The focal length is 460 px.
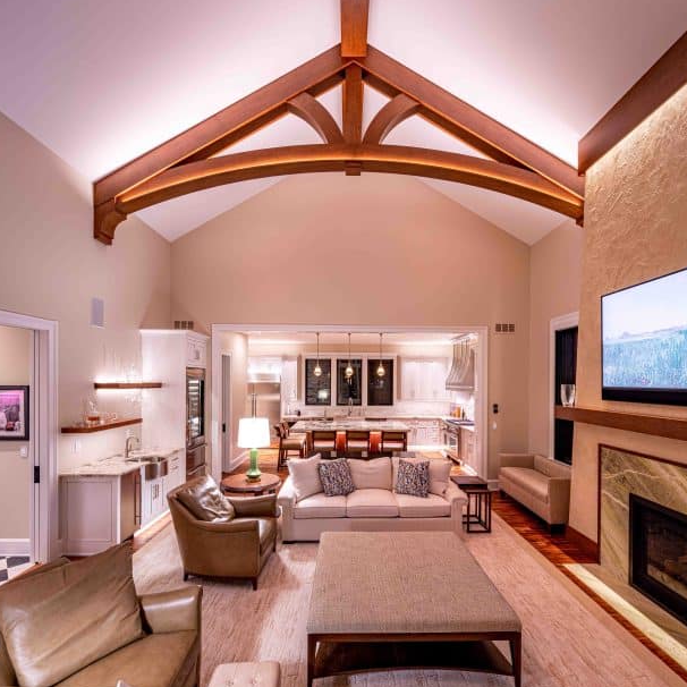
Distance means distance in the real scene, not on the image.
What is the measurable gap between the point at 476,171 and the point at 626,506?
11.5 feet

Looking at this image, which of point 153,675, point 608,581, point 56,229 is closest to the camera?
point 153,675

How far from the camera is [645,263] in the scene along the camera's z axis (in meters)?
3.43

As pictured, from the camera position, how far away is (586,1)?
10.2 feet

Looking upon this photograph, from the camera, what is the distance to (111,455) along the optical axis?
214 inches

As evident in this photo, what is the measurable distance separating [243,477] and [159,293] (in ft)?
10.8

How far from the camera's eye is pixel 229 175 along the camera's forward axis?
16.8 feet

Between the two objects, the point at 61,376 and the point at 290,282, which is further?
the point at 290,282

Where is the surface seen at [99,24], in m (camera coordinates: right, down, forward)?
(-1.73, -2.27, 3.46)

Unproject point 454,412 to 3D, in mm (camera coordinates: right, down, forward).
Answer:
(2643, 1640, 10731)

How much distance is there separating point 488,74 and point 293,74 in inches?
75.7

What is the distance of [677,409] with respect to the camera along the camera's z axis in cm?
305

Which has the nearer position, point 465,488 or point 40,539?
point 40,539

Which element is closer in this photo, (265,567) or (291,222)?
(265,567)

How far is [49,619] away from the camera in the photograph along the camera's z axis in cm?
204

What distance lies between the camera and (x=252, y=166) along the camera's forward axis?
4976 mm

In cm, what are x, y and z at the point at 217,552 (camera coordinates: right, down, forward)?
(-102, 171, 377)

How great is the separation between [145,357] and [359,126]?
402 cm

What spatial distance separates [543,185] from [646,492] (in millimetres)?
3089

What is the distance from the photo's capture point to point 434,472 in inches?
198

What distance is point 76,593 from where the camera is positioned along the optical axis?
2170 millimetres

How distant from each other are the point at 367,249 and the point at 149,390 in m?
3.78

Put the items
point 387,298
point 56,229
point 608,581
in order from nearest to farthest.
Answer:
point 608,581
point 56,229
point 387,298
